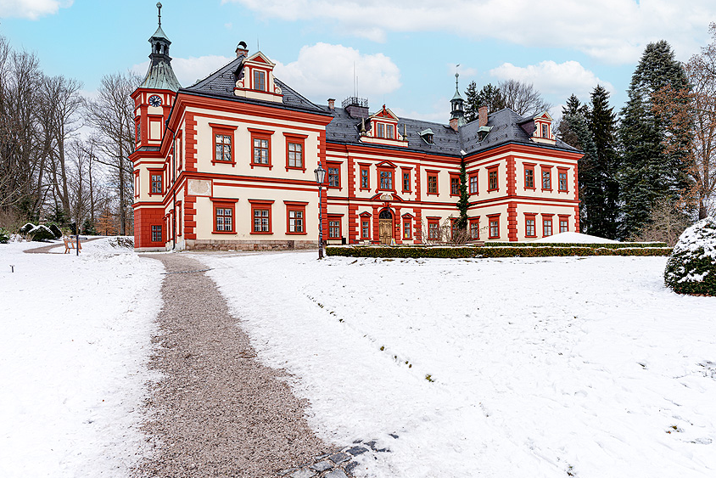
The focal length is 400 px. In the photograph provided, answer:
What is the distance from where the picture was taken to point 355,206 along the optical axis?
3198cm

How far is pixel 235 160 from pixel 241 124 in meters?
2.26

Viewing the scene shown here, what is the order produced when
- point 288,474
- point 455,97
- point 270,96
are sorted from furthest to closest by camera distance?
point 455,97, point 270,96, point 288,474

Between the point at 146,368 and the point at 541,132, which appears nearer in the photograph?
the point at 146,368

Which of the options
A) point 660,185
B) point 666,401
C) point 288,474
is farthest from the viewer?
point 660,185

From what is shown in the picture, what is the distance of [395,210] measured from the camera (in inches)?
1316

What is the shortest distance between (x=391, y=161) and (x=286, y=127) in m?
10.0

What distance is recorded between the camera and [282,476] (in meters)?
2.93

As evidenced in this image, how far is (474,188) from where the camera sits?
116 ft

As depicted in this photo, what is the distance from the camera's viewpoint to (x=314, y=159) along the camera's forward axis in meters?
27.5

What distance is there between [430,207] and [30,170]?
126 ft

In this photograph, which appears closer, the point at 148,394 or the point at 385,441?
the point at 385,441

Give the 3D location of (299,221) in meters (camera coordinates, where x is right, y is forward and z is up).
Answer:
(-3.85, 26.88, 1.18)

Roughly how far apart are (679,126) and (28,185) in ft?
172

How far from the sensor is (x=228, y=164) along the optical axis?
25.1 metres

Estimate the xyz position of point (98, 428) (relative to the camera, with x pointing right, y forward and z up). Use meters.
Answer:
(-2.33, 3.70, -1.70)

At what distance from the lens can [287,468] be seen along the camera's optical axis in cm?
304

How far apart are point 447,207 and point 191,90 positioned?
71.2 feet

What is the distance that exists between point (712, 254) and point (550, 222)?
29.1m

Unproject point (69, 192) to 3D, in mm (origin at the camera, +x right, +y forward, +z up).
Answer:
(-31702, 46131, 5147)

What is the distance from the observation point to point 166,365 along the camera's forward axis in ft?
17.5

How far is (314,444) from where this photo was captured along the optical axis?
3.38 metres
